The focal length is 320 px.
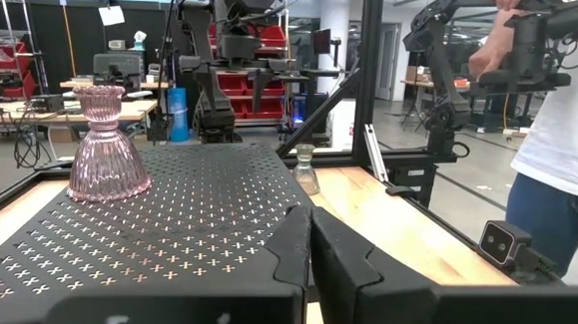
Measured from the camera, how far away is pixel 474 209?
246.2 centimetres

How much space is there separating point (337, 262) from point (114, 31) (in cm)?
534.5

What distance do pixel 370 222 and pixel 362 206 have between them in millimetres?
64

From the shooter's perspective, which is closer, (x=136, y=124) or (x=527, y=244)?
(x=527, y=244)

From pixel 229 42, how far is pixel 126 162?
0.312 metres

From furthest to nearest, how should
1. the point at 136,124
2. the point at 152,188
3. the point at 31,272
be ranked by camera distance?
the point at 136,124 > the point at 152,188 > the point at 31,272

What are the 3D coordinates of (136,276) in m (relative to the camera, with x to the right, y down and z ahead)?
(-0.083, 0.063, 0.172)

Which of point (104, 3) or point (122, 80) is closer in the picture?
point (122, 80)

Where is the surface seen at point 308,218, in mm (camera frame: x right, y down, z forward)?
(6, 17, 94)

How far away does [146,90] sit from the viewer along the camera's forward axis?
3.552 metres

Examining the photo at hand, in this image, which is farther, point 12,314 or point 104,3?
point 104,3

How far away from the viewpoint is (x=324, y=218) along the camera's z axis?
92mm

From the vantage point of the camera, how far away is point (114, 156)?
0.886 ft

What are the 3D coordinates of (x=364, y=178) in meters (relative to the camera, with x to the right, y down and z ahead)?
(0.173, 0.039, 0.746)

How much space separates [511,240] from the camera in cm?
40.2

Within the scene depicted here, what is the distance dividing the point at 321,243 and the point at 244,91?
4.707 m

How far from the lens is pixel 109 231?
0.713 ft

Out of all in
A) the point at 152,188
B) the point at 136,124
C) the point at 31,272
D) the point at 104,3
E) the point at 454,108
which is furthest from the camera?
the point at 104,3

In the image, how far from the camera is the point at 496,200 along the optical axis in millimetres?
2611

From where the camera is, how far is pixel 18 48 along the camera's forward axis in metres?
3.983

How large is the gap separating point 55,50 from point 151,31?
4.224 feet

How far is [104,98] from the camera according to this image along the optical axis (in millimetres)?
260

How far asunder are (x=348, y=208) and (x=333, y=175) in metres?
0.177
